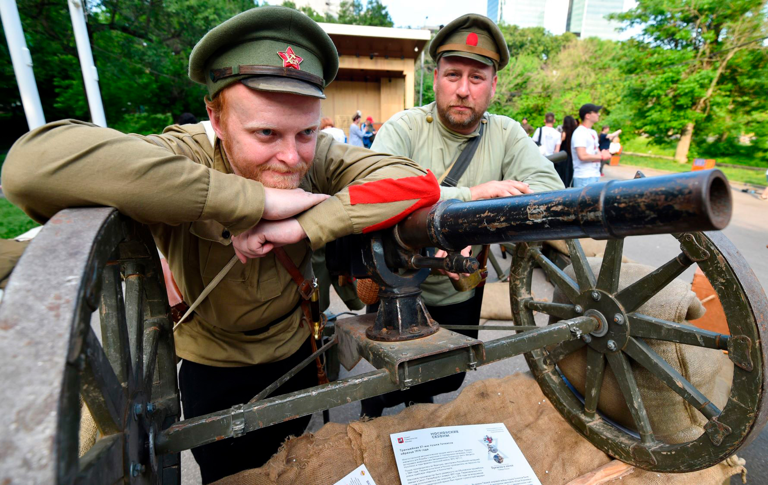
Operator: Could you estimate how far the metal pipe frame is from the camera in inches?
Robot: 38.4
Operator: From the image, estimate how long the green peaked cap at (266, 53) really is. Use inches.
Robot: 12.0
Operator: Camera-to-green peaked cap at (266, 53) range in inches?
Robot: 40.2
